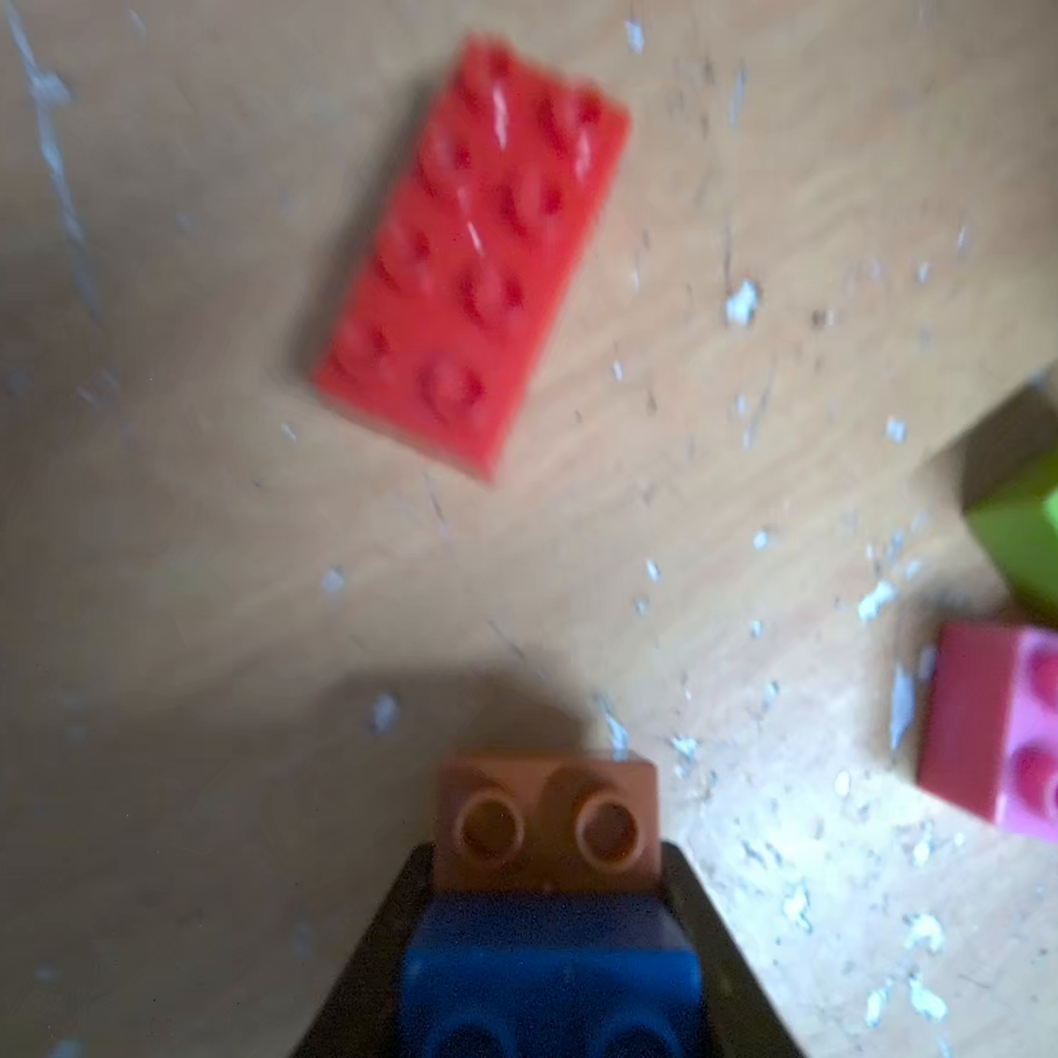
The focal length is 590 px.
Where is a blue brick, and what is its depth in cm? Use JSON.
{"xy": [534, 975], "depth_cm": 6.4}
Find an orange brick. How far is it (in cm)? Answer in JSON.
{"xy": [546, 824], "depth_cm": 8.3}
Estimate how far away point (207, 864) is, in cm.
10.8
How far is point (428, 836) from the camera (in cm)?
11.1
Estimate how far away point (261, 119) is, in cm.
11.7
